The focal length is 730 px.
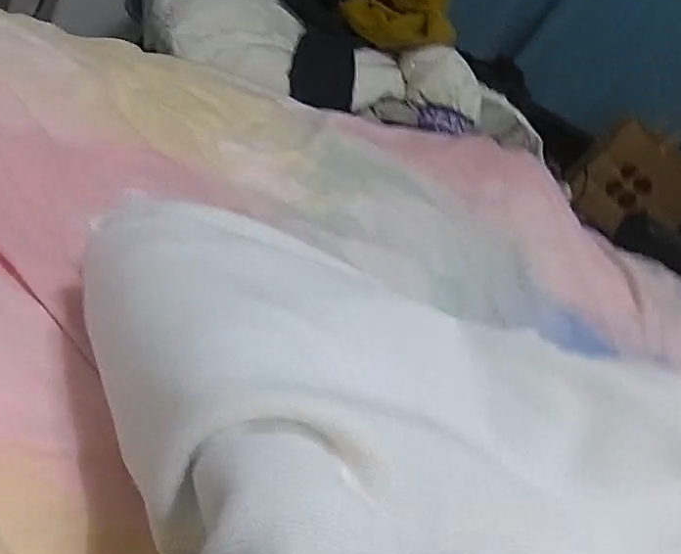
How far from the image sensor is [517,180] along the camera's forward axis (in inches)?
30.05

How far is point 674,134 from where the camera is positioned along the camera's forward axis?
175.3 centimetres

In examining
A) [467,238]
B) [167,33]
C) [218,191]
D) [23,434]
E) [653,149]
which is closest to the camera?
[23,434]

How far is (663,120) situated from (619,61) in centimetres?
26.8

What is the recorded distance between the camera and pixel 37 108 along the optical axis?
1.450ft

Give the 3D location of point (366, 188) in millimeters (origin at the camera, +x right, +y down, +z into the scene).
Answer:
(22, -75, 610)

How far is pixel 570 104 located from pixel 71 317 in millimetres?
1855

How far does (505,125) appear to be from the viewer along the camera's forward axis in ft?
4.47

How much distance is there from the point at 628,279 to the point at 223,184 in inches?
19.65

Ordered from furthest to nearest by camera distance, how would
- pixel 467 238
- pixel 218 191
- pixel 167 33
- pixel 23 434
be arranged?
pixel 167 33 → pixel 467 238 → pixel 218 191 → pixel 23 434

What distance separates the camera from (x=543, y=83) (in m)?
1.88

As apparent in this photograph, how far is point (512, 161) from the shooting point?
31.62 inches

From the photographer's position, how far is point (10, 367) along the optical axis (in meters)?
0.27

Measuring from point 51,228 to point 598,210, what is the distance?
1.71 metres

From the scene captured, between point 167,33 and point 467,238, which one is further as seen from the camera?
point 167,33

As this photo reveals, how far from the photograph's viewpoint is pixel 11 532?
215mm

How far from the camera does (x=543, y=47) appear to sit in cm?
181.3

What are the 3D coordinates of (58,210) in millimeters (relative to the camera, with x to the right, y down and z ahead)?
(-151, -39, 371)

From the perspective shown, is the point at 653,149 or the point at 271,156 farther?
the point at 653,149

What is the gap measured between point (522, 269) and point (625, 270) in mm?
237

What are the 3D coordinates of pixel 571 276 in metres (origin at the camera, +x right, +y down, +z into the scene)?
(0.222, -0.005, 0.678)

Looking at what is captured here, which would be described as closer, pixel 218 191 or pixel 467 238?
pixel 218 191

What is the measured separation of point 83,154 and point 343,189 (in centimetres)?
22.9
